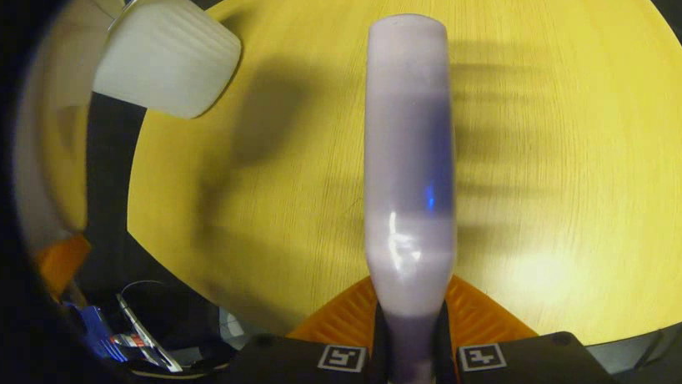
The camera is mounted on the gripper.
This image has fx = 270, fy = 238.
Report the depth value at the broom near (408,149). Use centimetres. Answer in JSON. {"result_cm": 9.0}
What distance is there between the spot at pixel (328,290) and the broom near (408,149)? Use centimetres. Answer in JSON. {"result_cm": 20.0}
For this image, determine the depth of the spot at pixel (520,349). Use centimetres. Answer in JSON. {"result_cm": 5.5}
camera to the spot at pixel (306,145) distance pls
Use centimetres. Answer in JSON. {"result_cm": 25.6}
